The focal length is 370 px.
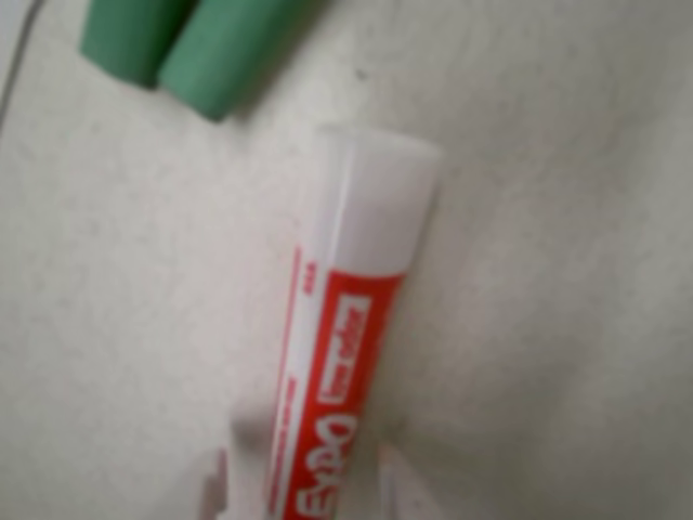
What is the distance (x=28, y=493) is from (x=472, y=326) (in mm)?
122

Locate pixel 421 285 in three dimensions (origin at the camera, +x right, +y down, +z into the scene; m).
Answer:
(0.015, 0.004, 0.073)

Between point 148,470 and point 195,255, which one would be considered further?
point 148,470

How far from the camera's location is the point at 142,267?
6.8 cm

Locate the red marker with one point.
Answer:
(344, 374)

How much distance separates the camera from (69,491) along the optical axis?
0.10 metres

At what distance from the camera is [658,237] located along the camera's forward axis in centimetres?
7.1

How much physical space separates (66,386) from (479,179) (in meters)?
0.09

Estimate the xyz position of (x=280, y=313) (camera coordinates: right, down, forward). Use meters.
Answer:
(-0.013, 0.010, 0.075)

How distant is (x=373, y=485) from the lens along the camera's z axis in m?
0.10

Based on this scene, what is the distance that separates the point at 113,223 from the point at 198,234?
1.4 centimetres

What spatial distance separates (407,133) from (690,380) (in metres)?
0.10

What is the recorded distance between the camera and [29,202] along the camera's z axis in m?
0.06

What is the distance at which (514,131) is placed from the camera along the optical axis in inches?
2.38

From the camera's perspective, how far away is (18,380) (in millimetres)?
79

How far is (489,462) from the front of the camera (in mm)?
100

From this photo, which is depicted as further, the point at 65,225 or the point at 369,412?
the point at 369,412

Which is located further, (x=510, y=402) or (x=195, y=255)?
(x=510, y=402)
